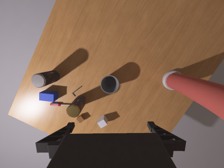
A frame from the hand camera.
Input: Compare the depth of the can located at (76, 106) and the cube located at (81, 118). Which is farther?
Output: The cube.
Input: Compare the depth of the spot at (3, 68) and the cup located at (109, 84). Which is farther?
Output: The spot at (3, 68).
Input: Compare the depth of the spot at (30, 44) and the screwdriver located at (57, 104). Which is farther?
Output: The spot at (30, 44).
Input: Is it more than 30 cm from the camera to the block located at (102, 121)? (yes/no)
Output: Yes.
Input: Camera-to-spot at (176, 159) range?
Output: 150.8 cm.
